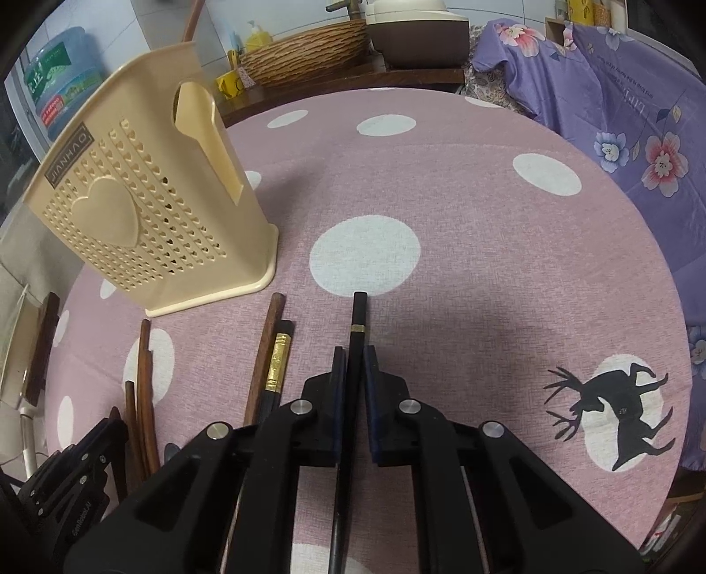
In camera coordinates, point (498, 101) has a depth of 46.3 cm.
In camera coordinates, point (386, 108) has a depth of 31.2 cm.
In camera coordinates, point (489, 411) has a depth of 10.3 cm.
